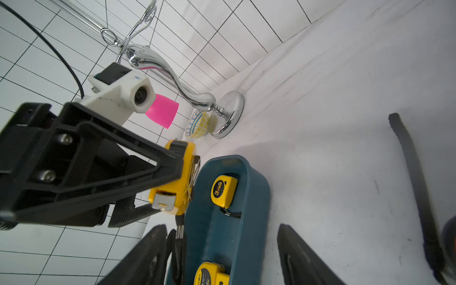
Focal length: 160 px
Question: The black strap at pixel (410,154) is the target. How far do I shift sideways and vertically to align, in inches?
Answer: Right by 7.1 inches / up by 0.4 inches

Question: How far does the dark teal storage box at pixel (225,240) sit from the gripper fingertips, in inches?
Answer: 9.2 inches

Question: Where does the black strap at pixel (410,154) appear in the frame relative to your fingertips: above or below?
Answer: Above

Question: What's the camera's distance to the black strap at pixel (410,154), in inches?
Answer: 6.0 inches

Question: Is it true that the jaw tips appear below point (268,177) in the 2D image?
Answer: Yes

